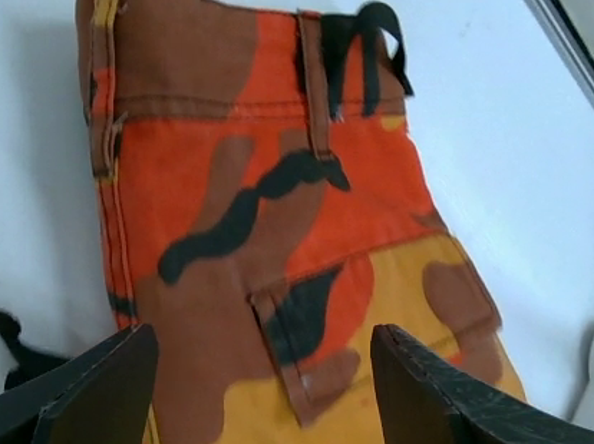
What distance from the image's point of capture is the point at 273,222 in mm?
223

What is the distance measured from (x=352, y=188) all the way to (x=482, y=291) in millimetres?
90

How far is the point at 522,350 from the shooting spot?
0.346m

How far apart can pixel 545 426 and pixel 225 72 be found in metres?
0.178

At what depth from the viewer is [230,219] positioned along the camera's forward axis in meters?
0.212

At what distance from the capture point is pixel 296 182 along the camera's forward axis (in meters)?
0.235

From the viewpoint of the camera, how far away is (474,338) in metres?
0.269

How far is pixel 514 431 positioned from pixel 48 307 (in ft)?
0.609

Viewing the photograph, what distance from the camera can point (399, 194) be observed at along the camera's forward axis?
0.271m

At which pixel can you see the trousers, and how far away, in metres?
(251, 209), 0.218 metres

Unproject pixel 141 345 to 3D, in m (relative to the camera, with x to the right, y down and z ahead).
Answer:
(-0.037, 0.030, 0.131)

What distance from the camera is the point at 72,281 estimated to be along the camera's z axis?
0.217 metres

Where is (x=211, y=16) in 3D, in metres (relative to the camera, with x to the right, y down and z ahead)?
(-0.032, -0.076, 0.216)

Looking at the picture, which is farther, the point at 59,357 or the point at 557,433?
the point at 59,357

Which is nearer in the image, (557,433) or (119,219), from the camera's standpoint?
(557,433)

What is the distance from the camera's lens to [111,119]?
19.1cm

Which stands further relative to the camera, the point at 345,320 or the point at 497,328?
the point at 497,328

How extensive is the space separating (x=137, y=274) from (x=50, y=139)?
0.074 m
